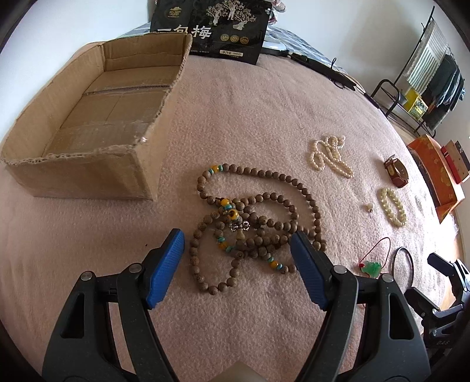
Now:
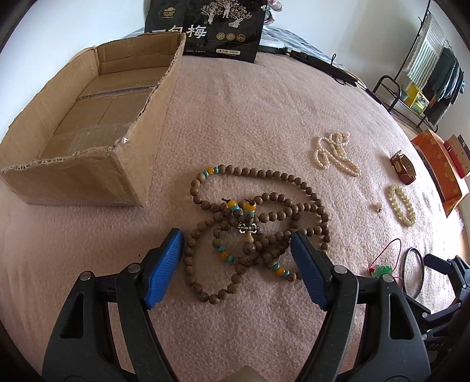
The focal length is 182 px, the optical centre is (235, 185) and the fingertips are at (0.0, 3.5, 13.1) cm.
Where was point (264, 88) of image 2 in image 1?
[265, 91]
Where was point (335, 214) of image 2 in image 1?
[328, 212]
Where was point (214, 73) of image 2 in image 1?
[218, 75]
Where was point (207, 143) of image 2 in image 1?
[212, 143]
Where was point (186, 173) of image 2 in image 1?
[192, 170]
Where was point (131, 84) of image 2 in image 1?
[137, 82]
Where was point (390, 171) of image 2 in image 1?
[383, 174]
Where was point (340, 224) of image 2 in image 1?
[332, 221]
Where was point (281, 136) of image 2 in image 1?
[280, 138]
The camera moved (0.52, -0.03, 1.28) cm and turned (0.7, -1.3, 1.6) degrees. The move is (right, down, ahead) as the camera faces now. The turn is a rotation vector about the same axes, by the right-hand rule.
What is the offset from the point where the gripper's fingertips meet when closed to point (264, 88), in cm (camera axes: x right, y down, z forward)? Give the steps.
In image 1: (265, 91)
Lens distortion: too large to triangulate
Depth ≈ 23.7 cm
Right of the camera ≈ 4.2 cm
Down from the camera ≈ -14.2 cm
Offset = (right, down, depth) - fingertips = (4.2, -14.2, 23.7) - (0.0, 3.5, 13.1) = (4.2, -17.7, 10.6) cm
Between the fingers? no
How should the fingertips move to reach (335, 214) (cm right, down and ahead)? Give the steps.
In image 1: (328, 212)
Lens distortion: too large to triangulate
Depth ≈ 14.0 cm
Right of the camera ≈ 8.7 cm
Down from the camera ≈ 2.6 cm
Offset = (right, down, depth) - fingertips = (8.7, 2.6, 14.0) - (0.0, 3.5, 13.1) = (8.7, -0.9, 0.9) cm
Between the fingers? no
